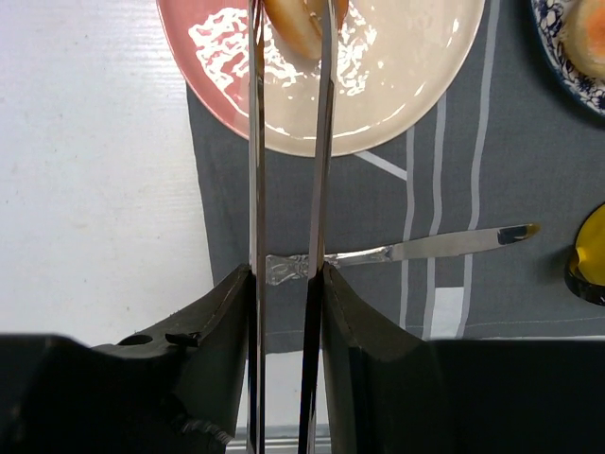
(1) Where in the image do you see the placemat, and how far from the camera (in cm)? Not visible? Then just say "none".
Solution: x=378, y=208, 28.6 centimeters
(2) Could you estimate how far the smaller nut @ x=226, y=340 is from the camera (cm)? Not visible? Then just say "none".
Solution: none
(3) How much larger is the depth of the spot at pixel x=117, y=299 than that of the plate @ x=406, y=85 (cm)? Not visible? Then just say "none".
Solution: 5.6 centimeters
